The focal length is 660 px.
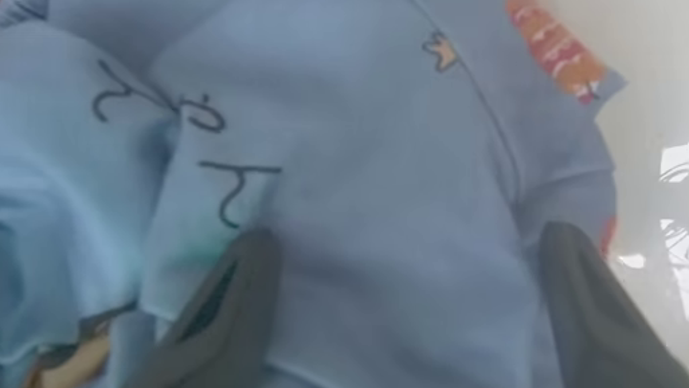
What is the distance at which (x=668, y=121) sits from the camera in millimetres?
135

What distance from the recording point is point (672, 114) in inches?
5.28

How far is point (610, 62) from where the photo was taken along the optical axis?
135 mm

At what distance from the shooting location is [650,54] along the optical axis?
0.434 feet

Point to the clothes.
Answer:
(324, 90)

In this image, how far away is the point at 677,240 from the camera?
0.141 meters

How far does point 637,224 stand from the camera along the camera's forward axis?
14.3 centimetres
